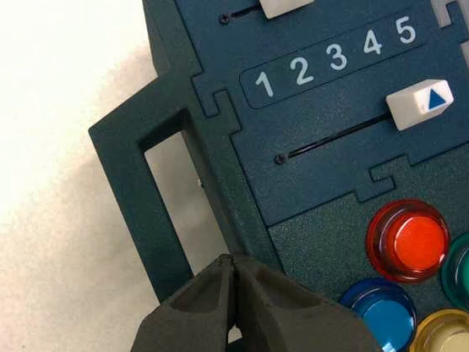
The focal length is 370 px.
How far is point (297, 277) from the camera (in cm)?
13.8
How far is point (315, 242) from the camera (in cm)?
13.8
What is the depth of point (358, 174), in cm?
13.9
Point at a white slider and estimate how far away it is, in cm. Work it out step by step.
Pixel: (420, 103)
Edges: (413, 84), (428, 119)
Span in the image = √((428 − 413)² + (119 − 84)²) = 38 px
Real span ≈ 1.3 cm
Depth = focal length × real span ÷ span in the image = 370 × 1.3 ÷ 38 = 12.7 cm
